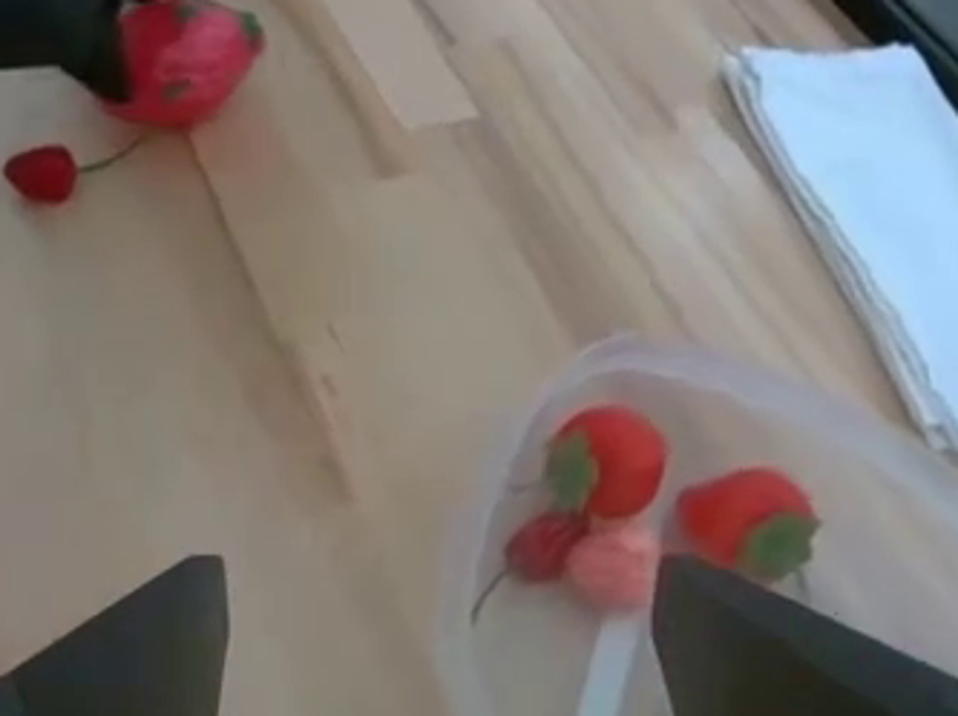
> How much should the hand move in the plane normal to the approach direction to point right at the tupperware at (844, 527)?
Right by 166 mm, then down by 101 mm.
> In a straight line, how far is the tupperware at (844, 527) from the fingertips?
287 mm.
